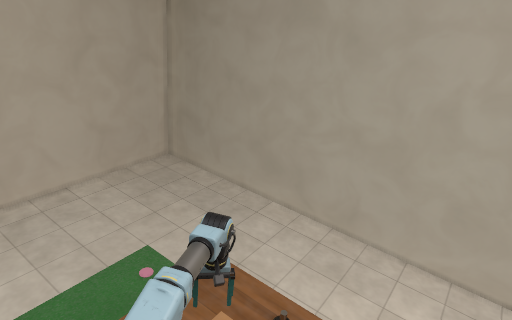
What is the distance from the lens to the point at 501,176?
225.2 cm

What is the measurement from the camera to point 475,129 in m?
2.266

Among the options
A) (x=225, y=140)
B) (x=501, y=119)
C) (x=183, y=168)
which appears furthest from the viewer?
(x=183, y=168)

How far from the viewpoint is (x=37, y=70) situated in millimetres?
2860

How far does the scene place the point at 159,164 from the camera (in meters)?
4.062

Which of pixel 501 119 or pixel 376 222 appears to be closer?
pixel 501 119

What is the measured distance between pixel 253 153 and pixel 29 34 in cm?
217.5

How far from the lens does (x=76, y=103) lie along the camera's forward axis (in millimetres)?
3213

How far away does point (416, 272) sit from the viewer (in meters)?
2.727

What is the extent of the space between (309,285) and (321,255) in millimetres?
378

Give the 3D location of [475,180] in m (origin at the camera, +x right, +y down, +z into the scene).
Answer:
(1.524, 0.142, 2.351)

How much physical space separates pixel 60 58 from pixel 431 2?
2968 millimetres

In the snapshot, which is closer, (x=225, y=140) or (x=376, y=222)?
(x=376, y=222)

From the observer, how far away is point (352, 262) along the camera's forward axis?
2765mm

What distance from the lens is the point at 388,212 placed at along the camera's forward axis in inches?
110.16

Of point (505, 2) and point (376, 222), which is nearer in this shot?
point (505, 2)

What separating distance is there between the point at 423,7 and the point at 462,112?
748mm

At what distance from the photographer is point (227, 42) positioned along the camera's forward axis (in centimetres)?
330.4

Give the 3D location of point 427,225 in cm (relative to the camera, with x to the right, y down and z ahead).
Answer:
(133.5, 51.0, 263.6)

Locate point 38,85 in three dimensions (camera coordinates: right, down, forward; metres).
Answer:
(-1.864, -0.639, 2.903)

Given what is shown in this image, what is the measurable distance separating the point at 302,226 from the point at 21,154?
2.585 meters

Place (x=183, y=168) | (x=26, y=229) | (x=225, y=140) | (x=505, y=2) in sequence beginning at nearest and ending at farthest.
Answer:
(x=505, y=2) < (x=26, y=229) < (x=225, y=140) < (x=183, y=168)

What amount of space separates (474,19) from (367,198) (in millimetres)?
1485
